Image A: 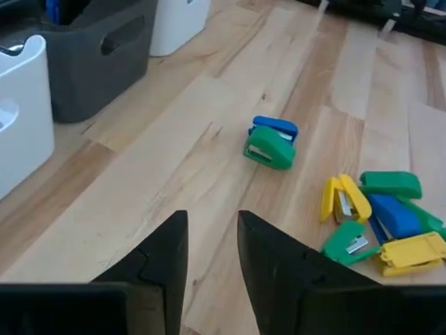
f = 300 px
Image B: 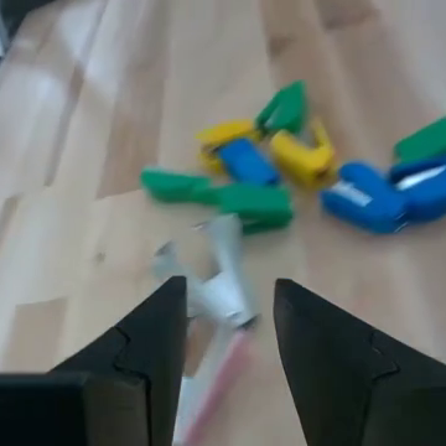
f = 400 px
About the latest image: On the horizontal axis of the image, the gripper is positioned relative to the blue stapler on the left.
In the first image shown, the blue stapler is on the right.
